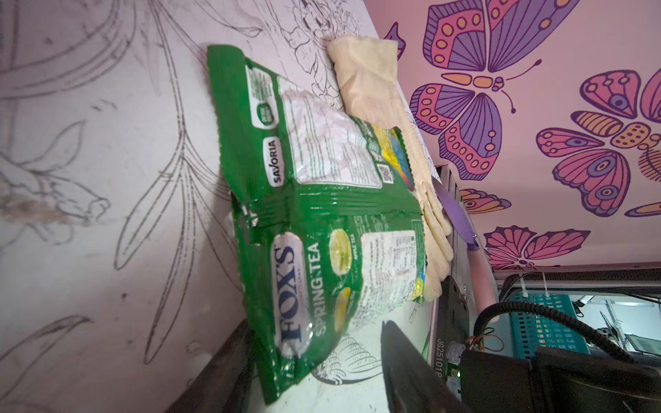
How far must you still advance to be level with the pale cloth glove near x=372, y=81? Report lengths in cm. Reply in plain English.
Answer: Measured along the approach axis, the fingertips are short of the pale cloth glove near x=372, y=81 by 18.7 cm.
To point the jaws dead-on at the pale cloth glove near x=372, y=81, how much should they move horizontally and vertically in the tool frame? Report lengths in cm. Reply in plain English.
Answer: Before approaching the pale cloth glove near x=372, y=81, the arm must first move 5.1 cm right and 8.4 cm up.
